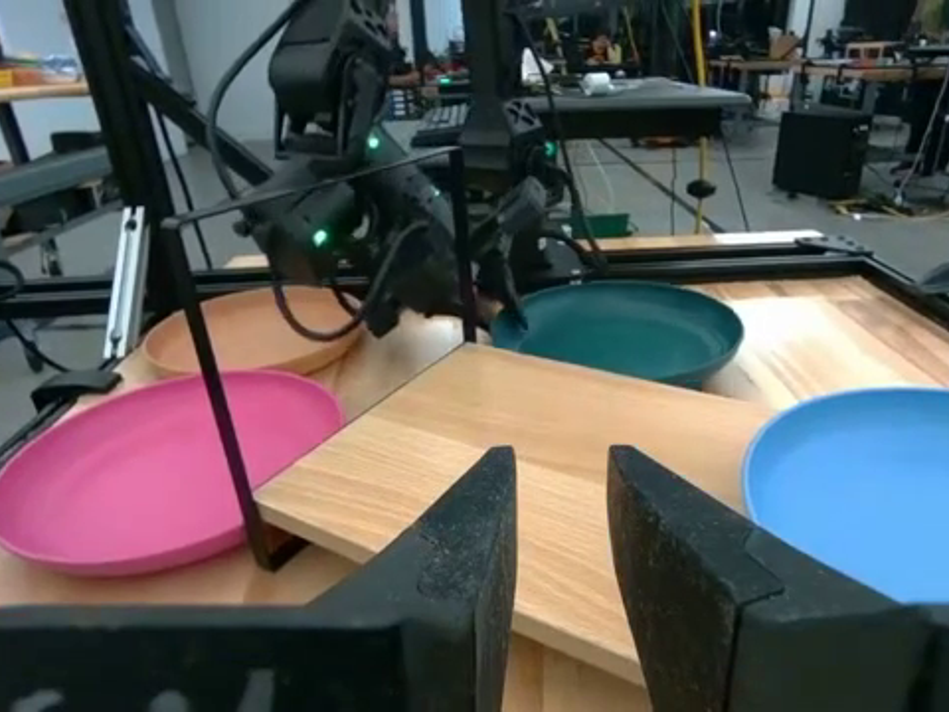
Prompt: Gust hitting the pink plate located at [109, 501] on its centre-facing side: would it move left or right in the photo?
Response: Left

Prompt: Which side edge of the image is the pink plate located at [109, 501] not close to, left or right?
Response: Right

